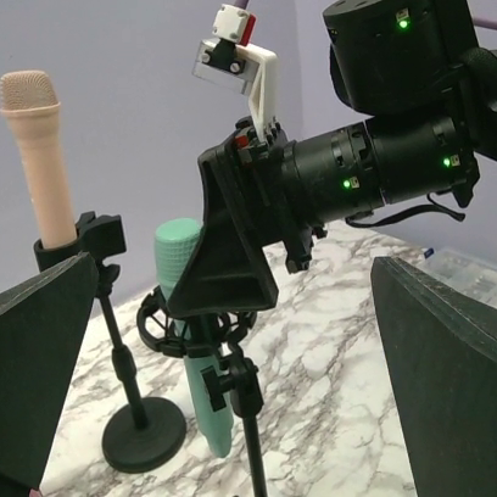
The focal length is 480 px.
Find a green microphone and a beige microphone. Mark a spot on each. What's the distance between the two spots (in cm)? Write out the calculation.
Green microphone: pixel (176, 235), depth ≈ 33.7 cm
Beige microphone: pixel (29, 104), depth ≈ 40.4 cm
Offset across the image ≈ 17.4 cm
Depth offset = 40.4 - 33.7 = 6.7 cm
Straight-line distance = √(offset across the image² + depth offset²) = √(17.4² + 6.7²) = 18.6 cm
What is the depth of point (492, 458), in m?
0.08
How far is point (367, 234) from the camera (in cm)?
106.4
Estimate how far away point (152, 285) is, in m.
0.96
